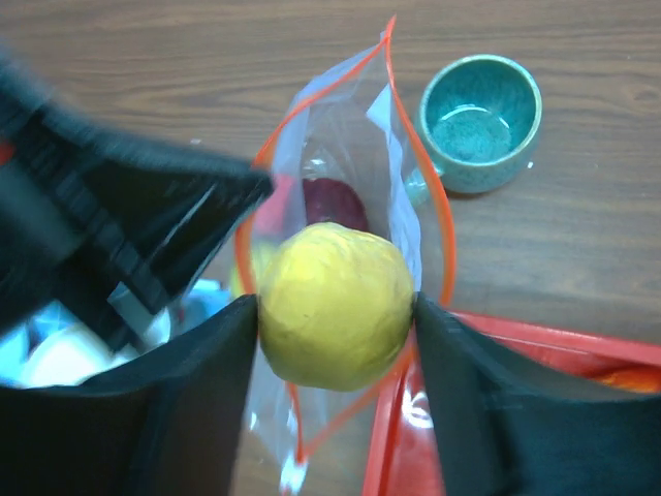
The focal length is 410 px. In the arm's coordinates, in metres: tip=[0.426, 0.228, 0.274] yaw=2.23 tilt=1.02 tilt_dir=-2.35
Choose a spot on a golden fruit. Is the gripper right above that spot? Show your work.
Golden fruit: pixel (336, 289)
Where the gripper would land: (334, 303)
Offset right in the image ≈ 0.007 m
Offset up in the image ≈ 0.004 m
Image right, in the arm's axes = (cos(yaw), sin(yaw)) = (cos(2.23), sin(2.23)) = (-0.612, 0.790)
Image up, in the arm's axes = (-sin(yaw), cos(yaw)) = (-0.790, -0.612)
Move = offset right × image right + offset up × image up = 0.007 × (-0.612, 0.790) + 0.004 × (-0.790, -0.612) = (-0.007, 0.003) m
Goal = tip + move = (0.426, 0.228) + (-0.007, 0.003) = (0.419, 0.231) m
Distance to move = √((-0.007)² + 0.003²) = 0.008 m
Lined up (within 0.02 m)? 0.008 < 0.02, so yes
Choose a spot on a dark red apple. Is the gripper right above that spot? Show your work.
Dark red apple: pixel (332, 200)
Where the gripper would land: (334, 303)
Offset right in the image ≈ -0.040 m
Offset up in the image ≈ 0.083 m
Image right, in the arm's axes = (cos(yaw), sin(yaw)) = (cos(2.23), sin(2.23)) = (-0.612, 0.790)
Image up, in the arm's axes = (-sin(yaw), cos(yaw)) = (-0.790, -0.612)
Move = offset right × image right + offset up × image up = -0.040 × (-0.612, 0.790) + 0.083 × (-0.790, -0.612) = (-0.041, -0.082) m
Goal = tip + move = (0.426, 0.228) + (-0.041, -0.082) = (0.385, 0.146) m
Distance to move = √((-0.041)² + (-0.082)²) = 0.092 m
Lined up (within 0.02 m)? 0.092 ≥ 0.02, so no
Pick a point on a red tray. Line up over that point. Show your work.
Red tray: pixel (403, 460)
Where the gripper would land: (334, 303)
Offset right in the image ≈ 0.006 m
Offset up in the image ≈ -0.148 m
Image right, in the arm's axes = (cos(yaw), sin(yaw)) = (cos(2.23), sin(2.23)) = (-0.612, 0.790)
Image up, in the arm's axes = (-sin(yaw), cos(yaw)) = (-0.790, -0.612)
Move = offset right × image right + offset up × image up = 0.006 × (-0.612, 0.790) + (-0.148) × (-0.790, -0.612) = (0.113, 0.095) m
Goal = tip + move = (0.426, 0.228) + (0.113, 0.095) = (0.539, 0.323) m
Distance to move = √(0.113² + 0.095²) = 0.148 m
Lined up to begin with (within 0.02 m)? 0.148 ≥ 0.02, so no
